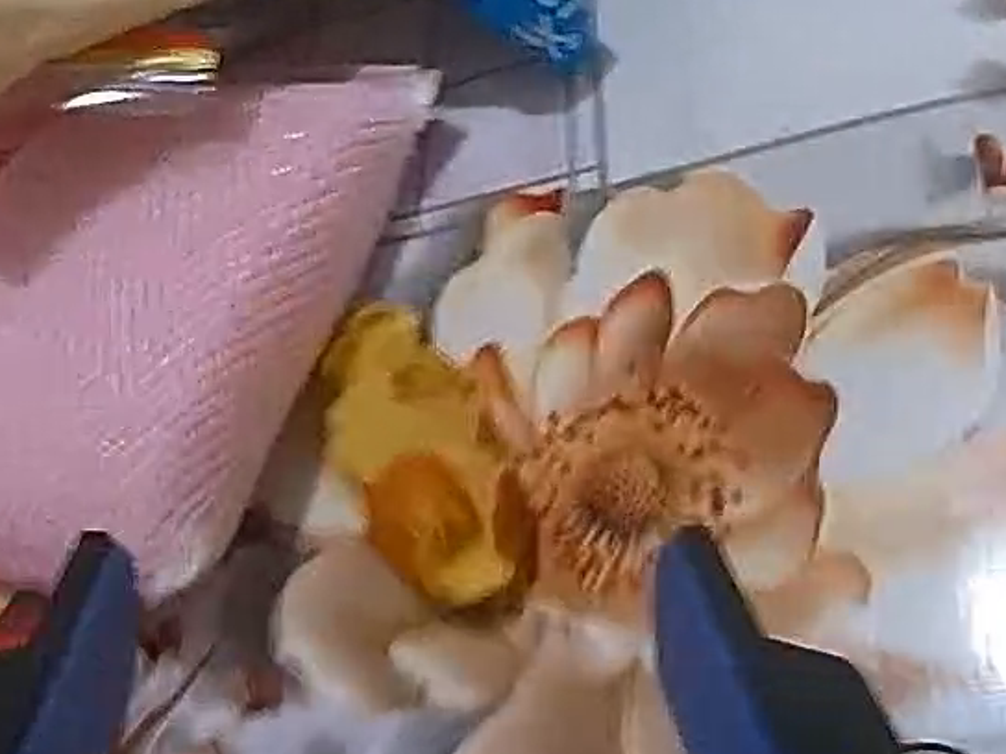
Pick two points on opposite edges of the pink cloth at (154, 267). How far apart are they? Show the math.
Actual span ≈ 9.5 cm
Endpoints: (0, 578), (244, 87)
Apparent span = √((244 - 0)² + (578 - 87)²) = 548 px
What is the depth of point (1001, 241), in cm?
15.1
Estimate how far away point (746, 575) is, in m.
0.147
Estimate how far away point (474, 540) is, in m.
0.162
